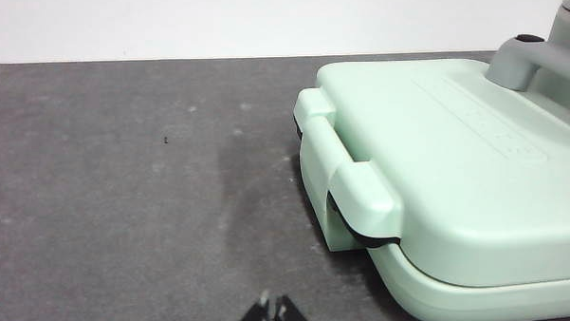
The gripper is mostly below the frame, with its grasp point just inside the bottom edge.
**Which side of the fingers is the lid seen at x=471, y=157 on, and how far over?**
Maybe 11.3 centimetres right.

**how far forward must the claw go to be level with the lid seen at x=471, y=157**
Looks like 13.9 centimetres.

